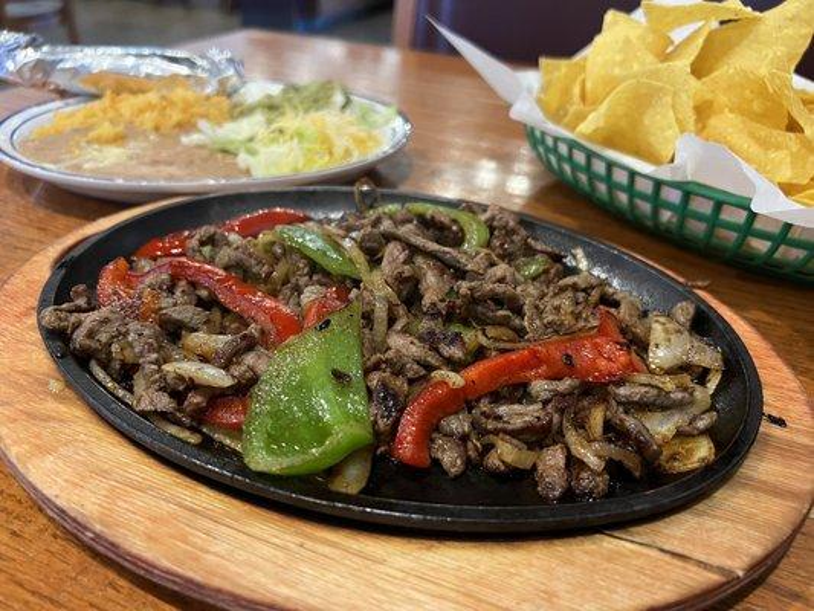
Between the shredded lettuce and the charred green pepper seen at (310, 400), the one more in the foreground is the charred green pepper.
The charred green pepper seen at (310, 400) has a width of 4 cm.
The true length of the black oval skillet seen at (399, 480), not its pixel size, is 24 cm.
The distance from the camera to the black oval skillet seen at (399, 480) is 39 cm.
